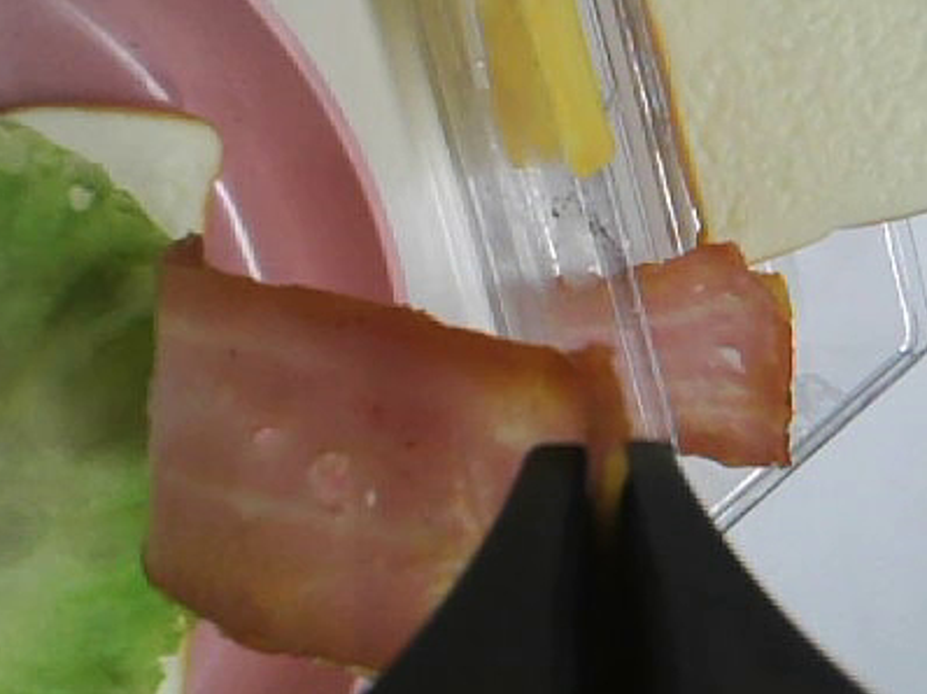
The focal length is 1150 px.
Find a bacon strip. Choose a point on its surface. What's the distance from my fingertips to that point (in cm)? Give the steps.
Where the fingertips would meet: pixel (590, 525), depth: about 12.1 cm
Bacon strip: pixel (341, 438), depth: about 14.9 cm
Forward = object depth - fingertip depth = 14.9 - 12.1 = 2.8 cm
Right of the fingertips: about -3.2 cm
Down from the fingertips: about -0.4 cm
Straight-line distance = sqrt(forward^2 + right^2 + down^2) = sqrt(2.8^2 + (-3.2)^2 + (-0.4)^2) = 4.3 cm
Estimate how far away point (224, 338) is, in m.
0.152
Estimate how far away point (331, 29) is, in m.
0.261
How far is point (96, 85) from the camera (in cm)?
20.9
